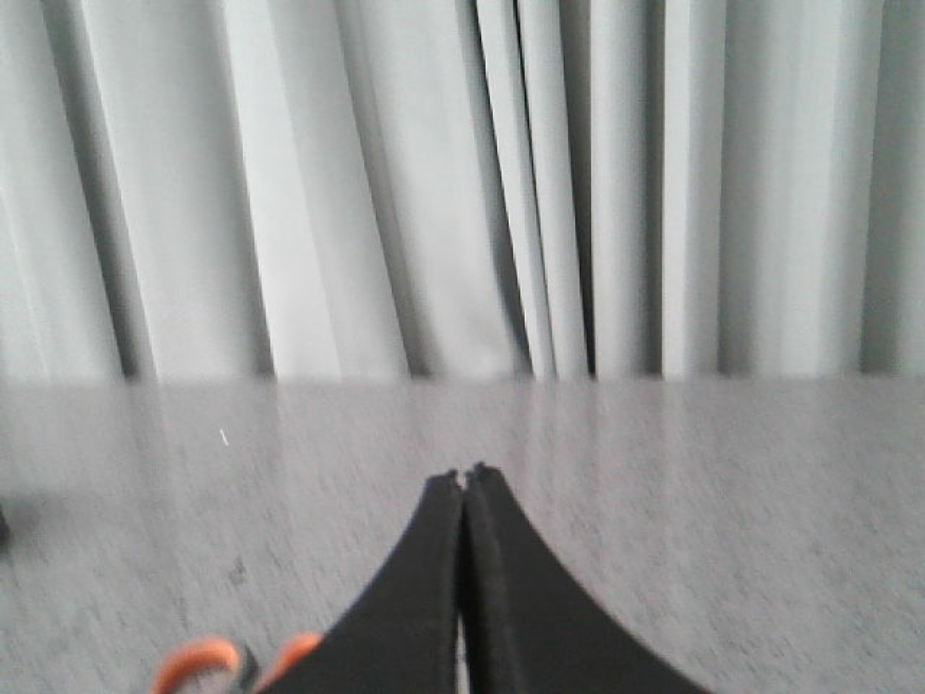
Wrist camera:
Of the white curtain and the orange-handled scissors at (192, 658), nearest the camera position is the orange-handled scissors.
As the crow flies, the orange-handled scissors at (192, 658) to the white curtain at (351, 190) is 43 centimeters.
